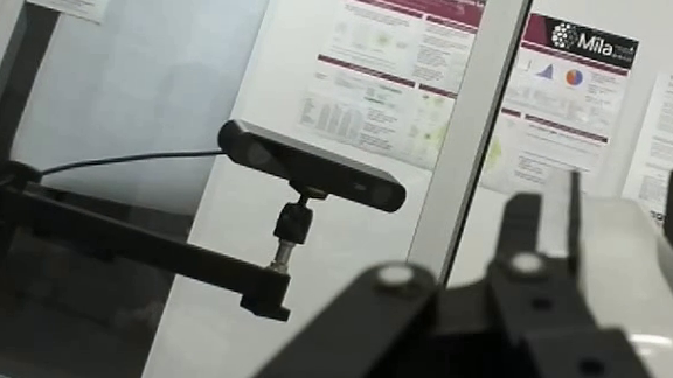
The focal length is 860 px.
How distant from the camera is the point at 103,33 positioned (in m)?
3.320

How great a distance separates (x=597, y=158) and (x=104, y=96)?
1830mm

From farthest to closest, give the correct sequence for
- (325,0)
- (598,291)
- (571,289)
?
(325,0), (598,291), (571,289)

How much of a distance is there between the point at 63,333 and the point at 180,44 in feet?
3.879

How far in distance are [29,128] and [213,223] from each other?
0.945 m

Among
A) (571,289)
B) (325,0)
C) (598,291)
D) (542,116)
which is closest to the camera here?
(571,289)

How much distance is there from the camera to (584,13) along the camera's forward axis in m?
2.507

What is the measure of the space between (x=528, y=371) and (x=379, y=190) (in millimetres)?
485

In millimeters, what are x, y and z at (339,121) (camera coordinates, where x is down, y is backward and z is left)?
(-228, -2907, -13)

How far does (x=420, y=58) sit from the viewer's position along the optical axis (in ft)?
9.306

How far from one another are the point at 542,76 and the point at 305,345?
2525 millimetres

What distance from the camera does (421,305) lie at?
0.383ft

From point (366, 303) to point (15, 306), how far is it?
3655mm

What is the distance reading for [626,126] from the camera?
2.421m

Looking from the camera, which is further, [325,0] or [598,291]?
[325,0]

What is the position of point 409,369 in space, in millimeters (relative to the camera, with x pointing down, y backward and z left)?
(24, -115, -10)

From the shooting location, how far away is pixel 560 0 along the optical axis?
2.538 m

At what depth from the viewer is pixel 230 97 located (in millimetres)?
3101

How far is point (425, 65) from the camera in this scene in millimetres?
2828

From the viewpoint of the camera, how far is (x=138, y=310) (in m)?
3.357

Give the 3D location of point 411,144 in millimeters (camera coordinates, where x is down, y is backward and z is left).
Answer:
(-149, -2811, -249)

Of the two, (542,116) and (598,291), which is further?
(542,116)
